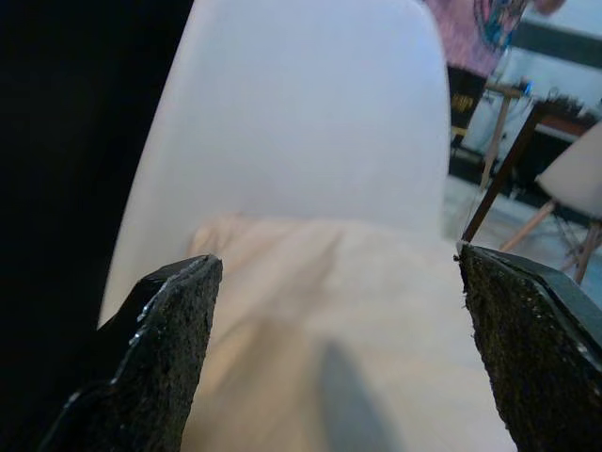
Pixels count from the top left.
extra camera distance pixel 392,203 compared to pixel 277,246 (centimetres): 15.0
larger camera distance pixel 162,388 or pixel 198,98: pixel 198,98
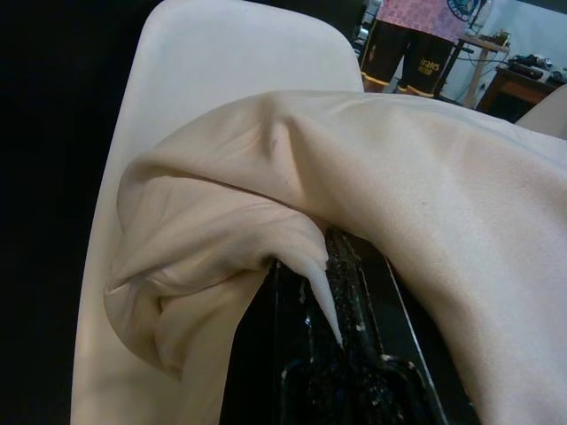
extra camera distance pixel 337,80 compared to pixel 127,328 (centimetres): 31.3
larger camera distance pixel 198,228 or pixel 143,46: pixel 143,46
